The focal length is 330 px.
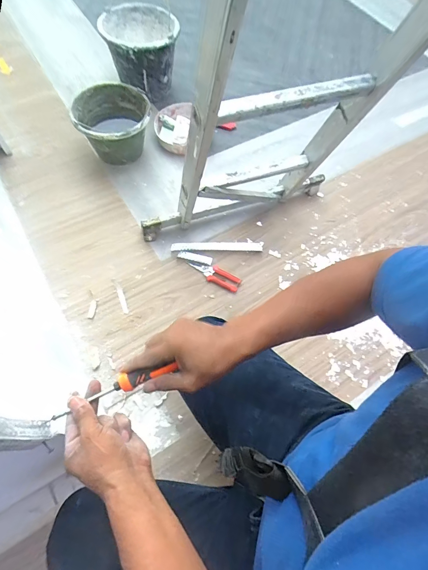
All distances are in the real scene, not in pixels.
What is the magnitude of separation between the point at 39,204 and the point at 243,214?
663mm

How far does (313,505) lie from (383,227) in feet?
3.182

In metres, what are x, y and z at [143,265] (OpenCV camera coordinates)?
(-0.204, -0.058, 0.955)

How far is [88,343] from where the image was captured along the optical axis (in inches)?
33.65

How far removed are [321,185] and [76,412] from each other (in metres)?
0.984

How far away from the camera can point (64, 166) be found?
1.124 meters

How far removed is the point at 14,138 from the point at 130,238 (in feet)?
1.799

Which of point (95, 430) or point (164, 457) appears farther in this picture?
point (164, 457)

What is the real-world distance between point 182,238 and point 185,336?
0.633 m

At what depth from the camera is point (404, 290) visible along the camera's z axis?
34.5 cm

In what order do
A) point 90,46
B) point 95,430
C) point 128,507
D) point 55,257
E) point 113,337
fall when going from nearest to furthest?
point 128,507
point 95,430
point 113,337
point 55,257
point 90,46

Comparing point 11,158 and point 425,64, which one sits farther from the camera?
point 425,64

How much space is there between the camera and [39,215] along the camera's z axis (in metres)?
1.049

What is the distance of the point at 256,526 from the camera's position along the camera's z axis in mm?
430

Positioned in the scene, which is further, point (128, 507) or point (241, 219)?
point (241, 219)

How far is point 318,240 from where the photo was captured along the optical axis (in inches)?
40.69

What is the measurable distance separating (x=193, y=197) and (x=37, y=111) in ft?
2.386

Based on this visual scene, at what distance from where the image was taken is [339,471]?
0.276 m

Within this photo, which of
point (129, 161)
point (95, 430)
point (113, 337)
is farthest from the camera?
point (129, 161)

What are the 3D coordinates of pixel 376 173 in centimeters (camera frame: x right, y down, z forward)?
(56.7, -39.1, 114.7)

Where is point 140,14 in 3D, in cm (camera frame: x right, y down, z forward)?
(-26.6, -97.9, 118.6)

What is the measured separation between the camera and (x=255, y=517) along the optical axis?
436 mm

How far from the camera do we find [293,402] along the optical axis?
0.523 meters
